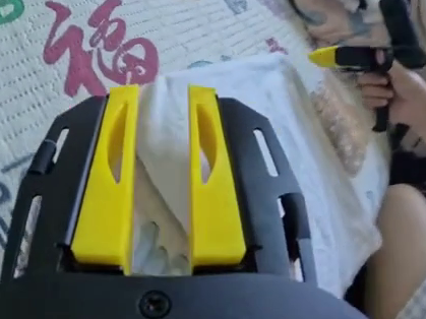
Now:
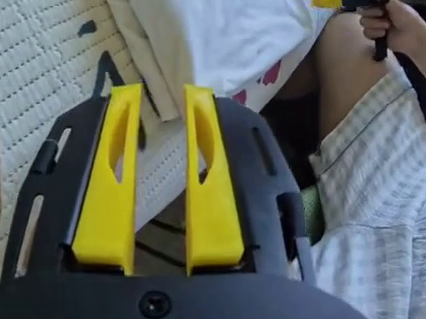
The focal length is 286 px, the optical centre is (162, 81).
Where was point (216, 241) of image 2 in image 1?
on the gripper
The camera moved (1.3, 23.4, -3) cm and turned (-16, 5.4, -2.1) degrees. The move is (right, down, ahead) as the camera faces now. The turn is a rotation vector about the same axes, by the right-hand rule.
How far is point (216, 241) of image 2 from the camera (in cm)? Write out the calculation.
In image 1: it moves with the camera, so can't triangulate
Depth ≈ 6.3 cm
